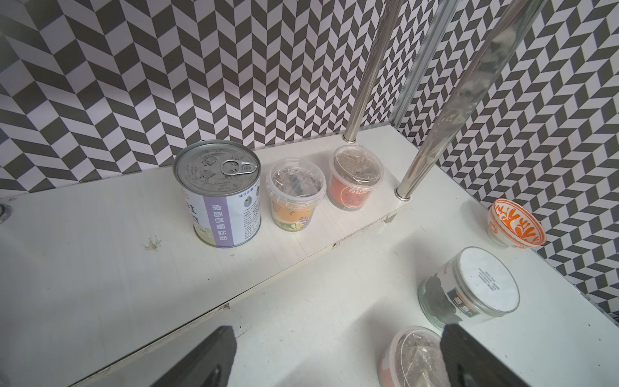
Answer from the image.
How far should the jaws open to grab the orange-patterned dish? Round it.
Answer:
Around 12 cm
Quick one: depth of the orange-patterned dish? Round it.
Answer:
Around 49 cm
Between the orange-labelled tub and the silver pull-tab can, which is at greater depth?
Answer:
The orange-labelled tub
